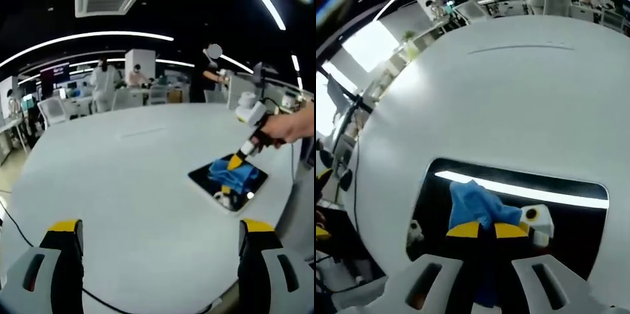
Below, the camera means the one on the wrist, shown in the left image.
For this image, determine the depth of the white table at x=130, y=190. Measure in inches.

12.1 inches

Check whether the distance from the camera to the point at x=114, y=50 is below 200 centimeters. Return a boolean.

false

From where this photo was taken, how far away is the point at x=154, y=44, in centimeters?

441.2 centimeters

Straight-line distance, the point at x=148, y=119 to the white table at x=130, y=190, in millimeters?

583 millimeters

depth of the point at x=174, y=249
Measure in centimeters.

18.5 centimeters

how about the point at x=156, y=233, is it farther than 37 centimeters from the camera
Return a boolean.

false

